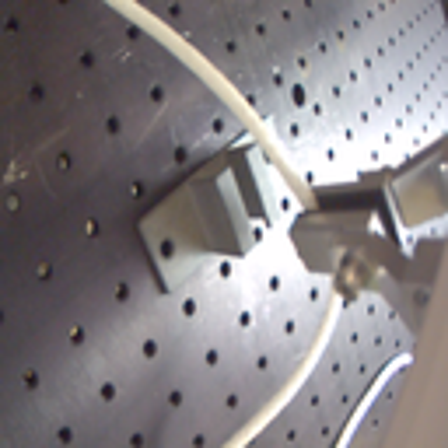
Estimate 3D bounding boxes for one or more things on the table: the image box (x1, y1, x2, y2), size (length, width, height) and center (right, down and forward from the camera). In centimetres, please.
gray metal bracket: [136, 144, 280, 290], [5.4, 3.0, 2.8], [-0.6, -0.1, 16.4] cm

